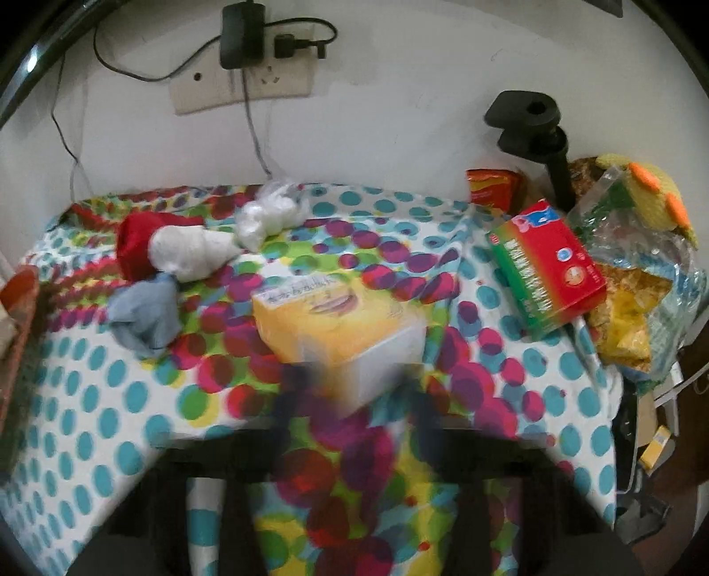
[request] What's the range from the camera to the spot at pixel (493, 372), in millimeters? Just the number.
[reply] 165
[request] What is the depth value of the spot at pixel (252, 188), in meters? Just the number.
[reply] 0.298
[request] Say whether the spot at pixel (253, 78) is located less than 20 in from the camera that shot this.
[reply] Yes
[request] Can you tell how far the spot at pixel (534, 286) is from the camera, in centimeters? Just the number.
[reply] 17.5
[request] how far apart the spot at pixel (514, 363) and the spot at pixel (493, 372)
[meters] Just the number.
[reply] 0.020
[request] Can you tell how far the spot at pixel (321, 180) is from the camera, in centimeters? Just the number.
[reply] 30.7
